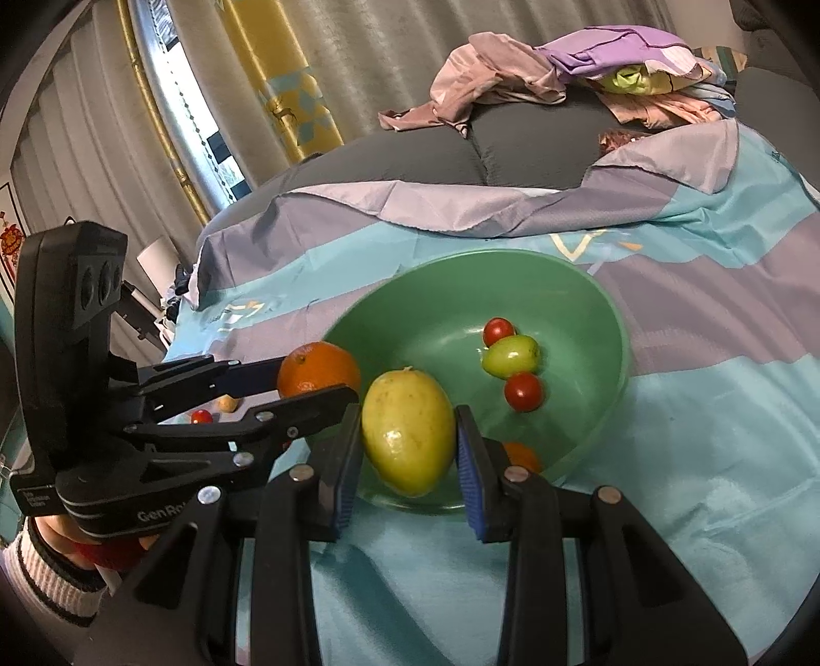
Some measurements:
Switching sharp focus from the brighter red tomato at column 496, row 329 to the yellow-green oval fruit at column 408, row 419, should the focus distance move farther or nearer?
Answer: nearer
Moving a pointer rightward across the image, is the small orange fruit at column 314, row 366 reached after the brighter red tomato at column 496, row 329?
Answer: no
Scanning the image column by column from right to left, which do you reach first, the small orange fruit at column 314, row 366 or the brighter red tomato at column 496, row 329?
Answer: the brighter red tomato
